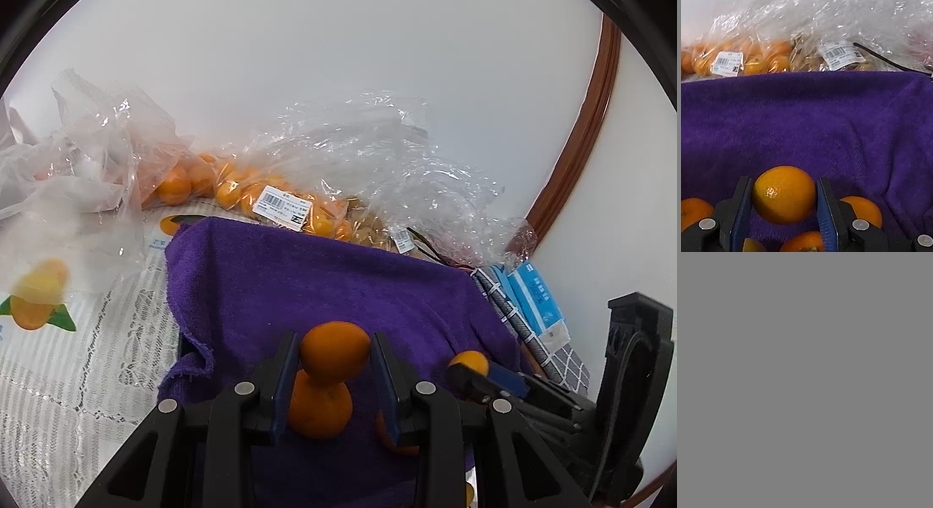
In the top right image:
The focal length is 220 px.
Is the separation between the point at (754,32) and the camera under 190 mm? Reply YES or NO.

NO

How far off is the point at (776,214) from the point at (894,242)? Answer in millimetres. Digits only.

59

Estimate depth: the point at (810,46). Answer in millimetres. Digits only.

276

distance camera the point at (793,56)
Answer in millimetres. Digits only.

285

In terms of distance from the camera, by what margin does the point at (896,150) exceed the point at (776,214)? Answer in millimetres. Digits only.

69

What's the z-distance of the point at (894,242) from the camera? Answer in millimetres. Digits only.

72

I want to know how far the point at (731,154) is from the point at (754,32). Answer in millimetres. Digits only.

208

